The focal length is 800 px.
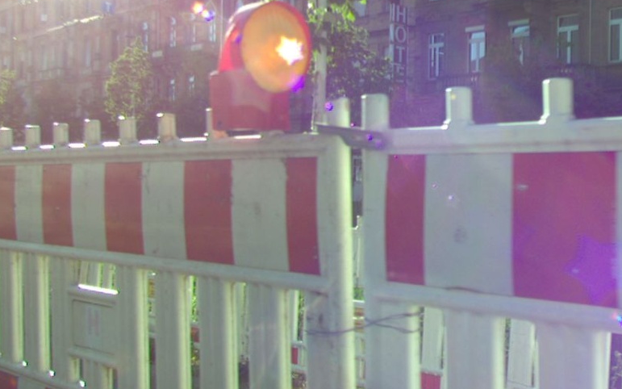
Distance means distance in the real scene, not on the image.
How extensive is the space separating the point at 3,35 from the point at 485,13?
173ft

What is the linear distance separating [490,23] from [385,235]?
64.2ft

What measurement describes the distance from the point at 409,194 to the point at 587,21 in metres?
11.3

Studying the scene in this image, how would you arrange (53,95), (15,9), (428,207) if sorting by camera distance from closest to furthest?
(428,207) < (53,95) < (15,9)

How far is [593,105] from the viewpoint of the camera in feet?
87.9

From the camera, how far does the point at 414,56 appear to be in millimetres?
37646

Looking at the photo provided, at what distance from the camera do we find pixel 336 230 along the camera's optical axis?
57.6 ft

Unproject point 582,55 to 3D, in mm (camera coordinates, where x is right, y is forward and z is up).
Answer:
(10927, 30944, 5410)

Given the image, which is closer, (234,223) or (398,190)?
(234,223)

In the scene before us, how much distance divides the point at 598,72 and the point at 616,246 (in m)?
19.4

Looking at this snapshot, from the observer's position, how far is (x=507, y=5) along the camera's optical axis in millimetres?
32416

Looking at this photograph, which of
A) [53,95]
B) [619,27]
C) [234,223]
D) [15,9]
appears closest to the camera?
[234,223]

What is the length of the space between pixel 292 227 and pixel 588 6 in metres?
18.2

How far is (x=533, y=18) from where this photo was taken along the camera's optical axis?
3186 centimetres

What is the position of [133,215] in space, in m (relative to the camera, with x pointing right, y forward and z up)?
(-5.07, 24.43, -0.58)

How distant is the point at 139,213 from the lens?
24892 millimetres

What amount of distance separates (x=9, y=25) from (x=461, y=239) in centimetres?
6477

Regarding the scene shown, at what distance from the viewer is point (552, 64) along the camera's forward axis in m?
27.1

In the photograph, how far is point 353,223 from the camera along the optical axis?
18.4 meters

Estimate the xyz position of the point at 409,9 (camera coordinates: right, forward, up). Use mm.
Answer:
(4802, 37805, 8574)

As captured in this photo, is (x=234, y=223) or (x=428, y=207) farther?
(x=428, y=207)

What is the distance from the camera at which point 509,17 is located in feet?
110

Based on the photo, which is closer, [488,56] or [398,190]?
[488,56]
